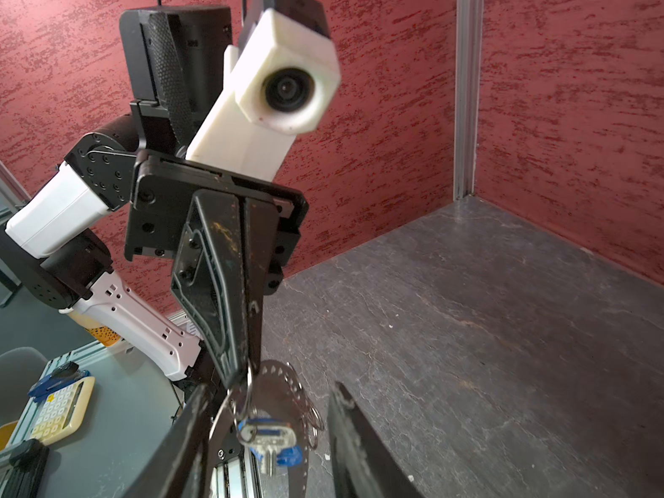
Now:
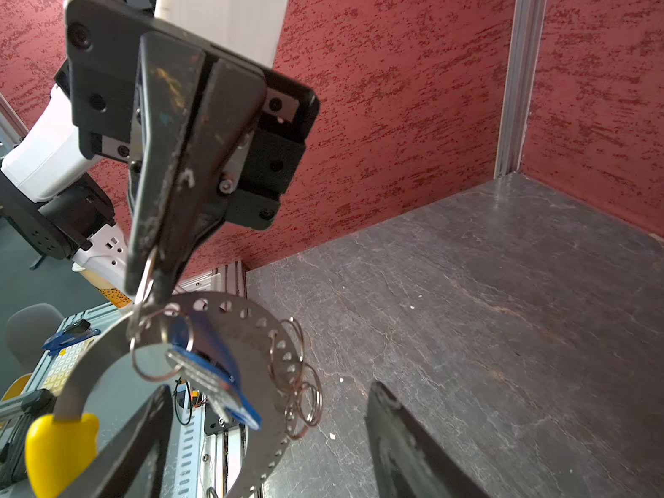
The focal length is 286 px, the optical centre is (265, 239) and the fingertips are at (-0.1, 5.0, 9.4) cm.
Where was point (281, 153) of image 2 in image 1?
[283, 241]
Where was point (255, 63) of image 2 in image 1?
[263, 183]
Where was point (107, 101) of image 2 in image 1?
[156, 226]
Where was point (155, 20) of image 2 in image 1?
[190, 165]
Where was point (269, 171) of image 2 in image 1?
[275, 254]
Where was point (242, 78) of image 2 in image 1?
[264, 212]
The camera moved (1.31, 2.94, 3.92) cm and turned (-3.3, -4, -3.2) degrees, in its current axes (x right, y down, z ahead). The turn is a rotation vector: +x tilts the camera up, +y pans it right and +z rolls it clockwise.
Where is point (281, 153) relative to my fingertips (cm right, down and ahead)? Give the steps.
Same point in image 1: (283, 241)
Lens distortion: small, but non-square pixels can throw off triangulation
Depth: about 13.8 cm
Right of the camera: about 0.8 cm
Down from the camera: about -3.9 cm
Offset = (right, down, depth) - fingertips = (0.8, -3.9, 13.8) - (-0.1, 5.0, 9.4) = (0.9, -8.9, 4.4) cm
Between the fingers? no
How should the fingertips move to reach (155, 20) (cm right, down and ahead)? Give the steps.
Same point in image 1: (190, 165)
Lens distortion: small
With the camera's turn undone = (190, 165) rotated by (3.3, 4, 3.2) degrees = (215, 145)
Shift in y = 145 - 20 = 125 px
Pixels from centre = 145 - 239 = -94 px
Depth = (focal length * move down - pixels from centre * move ahead) / shift = (286 * 2.94 - (-94) * 3.92) / 125 = (840.84 - (-368.48)) / 125 = 1209.32 / 125 = 9.7 cm
Right of the camera: about -3.7 cm
Down from the camera: about -7.0 cm
Offset = (right, down, depth) - fingertips = (-3.7, -7.0, 9.7) - (-0.1, 5.0, 9.4) = (-3.6, -12.0, 0.3) cm
Between the fingers? no
